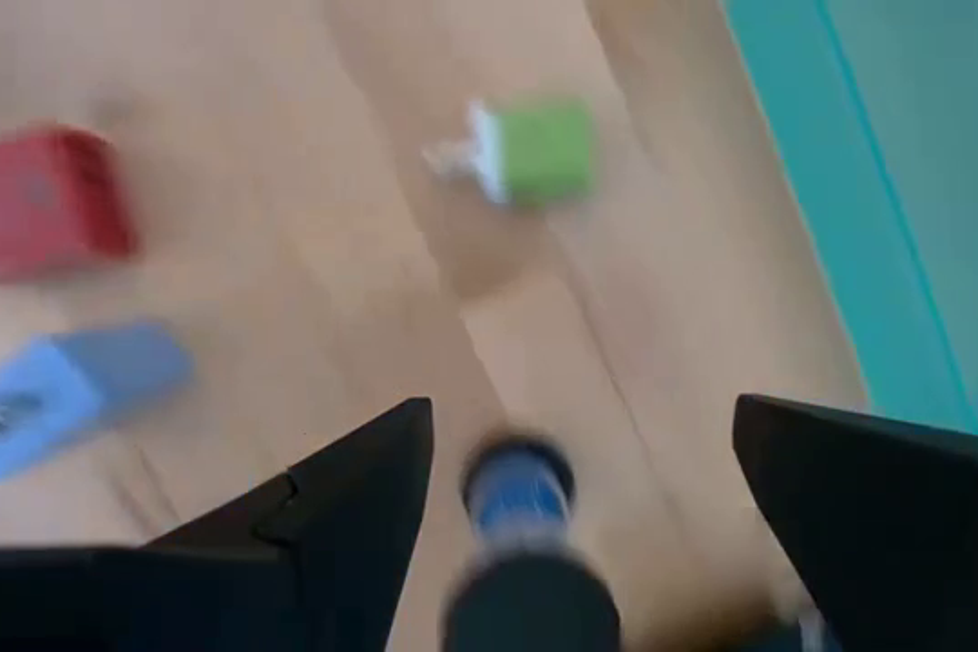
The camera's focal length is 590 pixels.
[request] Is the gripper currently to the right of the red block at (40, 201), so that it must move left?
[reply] Yes.
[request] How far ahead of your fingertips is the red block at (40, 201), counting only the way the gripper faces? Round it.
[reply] 10 cm.
